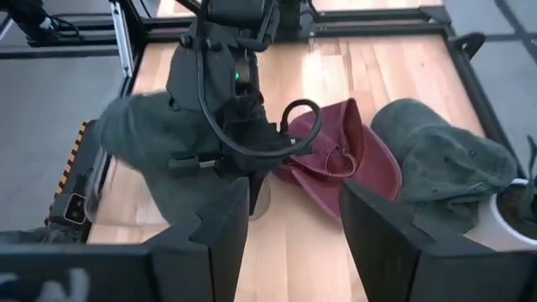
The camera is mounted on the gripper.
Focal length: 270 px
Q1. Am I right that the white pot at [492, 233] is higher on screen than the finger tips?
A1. nope

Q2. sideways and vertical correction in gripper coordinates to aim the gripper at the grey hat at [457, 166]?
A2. 10.8in to the right / 4.3in down

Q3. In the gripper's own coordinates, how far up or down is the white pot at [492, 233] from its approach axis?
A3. 7.5in down

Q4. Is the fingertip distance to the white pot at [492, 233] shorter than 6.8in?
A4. nope

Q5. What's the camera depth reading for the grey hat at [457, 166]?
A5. ~15.9in

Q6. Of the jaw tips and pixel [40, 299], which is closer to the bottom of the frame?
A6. pixel [40, 299]

